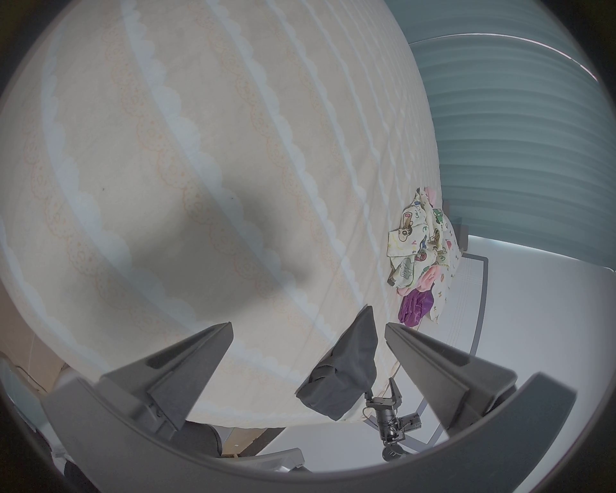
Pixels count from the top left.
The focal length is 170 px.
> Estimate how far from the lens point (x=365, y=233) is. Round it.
0.24 metres.
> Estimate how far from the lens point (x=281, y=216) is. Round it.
0.14 metres.
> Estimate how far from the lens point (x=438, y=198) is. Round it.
0.82 metres.
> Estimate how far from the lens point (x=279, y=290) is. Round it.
0.15 metres.
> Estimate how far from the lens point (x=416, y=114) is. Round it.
0.40 metres.
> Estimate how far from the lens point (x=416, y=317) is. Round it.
0.51 metres.
